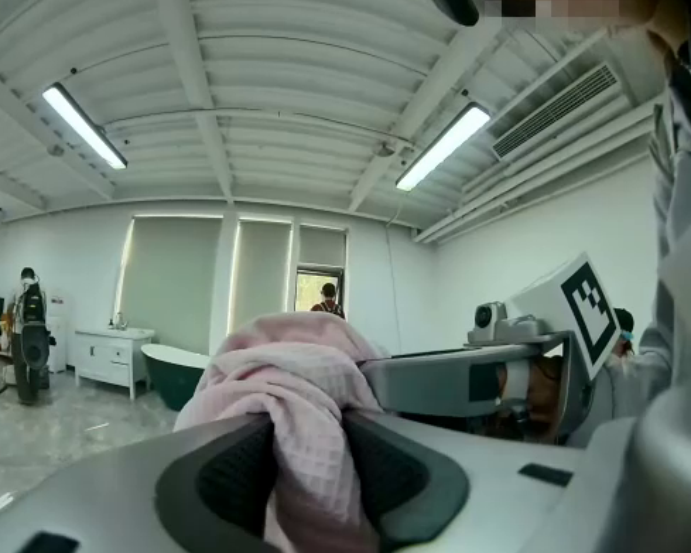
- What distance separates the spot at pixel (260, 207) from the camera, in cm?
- 294.3 cm.
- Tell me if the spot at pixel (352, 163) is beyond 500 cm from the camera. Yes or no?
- No.
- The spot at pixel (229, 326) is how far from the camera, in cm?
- 259.8 cm.
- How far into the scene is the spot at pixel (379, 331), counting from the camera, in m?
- 3.128 m.
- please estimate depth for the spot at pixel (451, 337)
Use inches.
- 121.8 in.
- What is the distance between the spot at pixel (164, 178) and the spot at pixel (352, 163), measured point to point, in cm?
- 249.3 cm.
